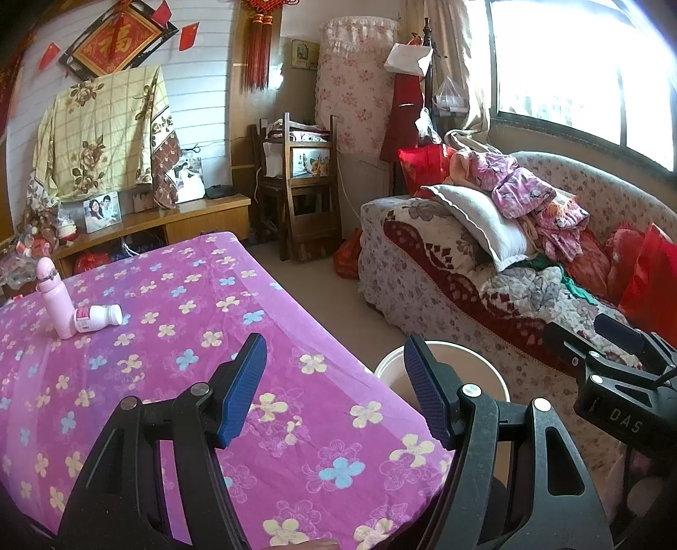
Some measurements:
**Question:** The spot at (498, 253) — depth? A rough figure will do.
**Answer:** 649 mm

**Question:** Can you see the purple flowered tablecloth?
**Answer:** yes

